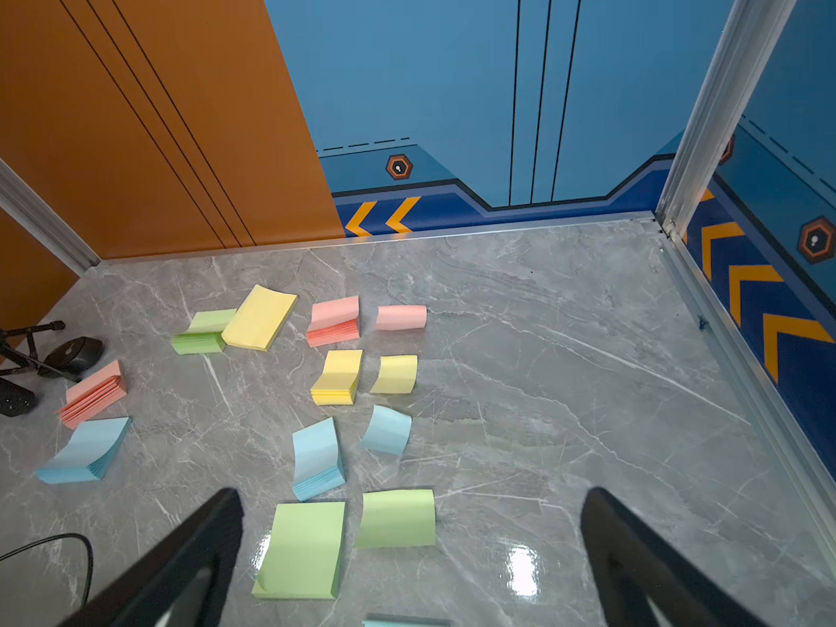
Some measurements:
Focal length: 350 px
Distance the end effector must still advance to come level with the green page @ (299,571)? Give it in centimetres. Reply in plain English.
For the fingertips to be even with the green page @ (299,571), the arm must advance 13.2 centimetres.

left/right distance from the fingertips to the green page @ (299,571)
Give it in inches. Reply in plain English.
The side-to-side move that centers the gripper on the green page @ (299,571) is 4.3 inches left.

